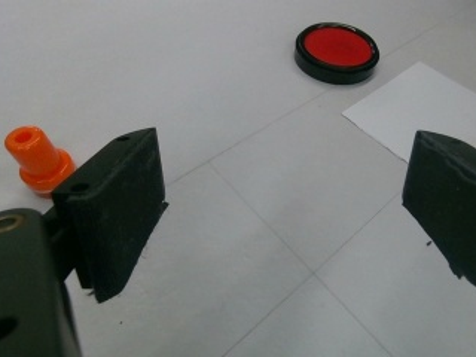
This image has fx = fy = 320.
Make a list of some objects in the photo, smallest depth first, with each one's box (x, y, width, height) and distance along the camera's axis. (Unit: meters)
- orange plastic stamp: [4, 126, 72, 70], 0.165 m
- red round ink pad: [295, 22, 84, 63], 0.257 m

